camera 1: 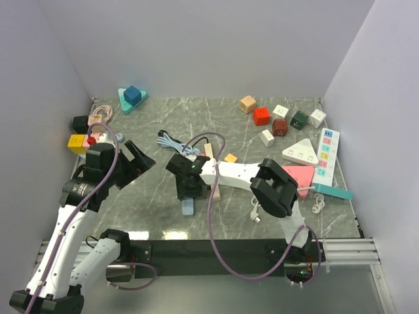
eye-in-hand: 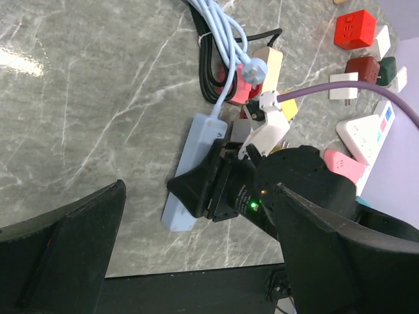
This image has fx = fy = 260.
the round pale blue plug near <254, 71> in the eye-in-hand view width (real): 3.8 centimetres
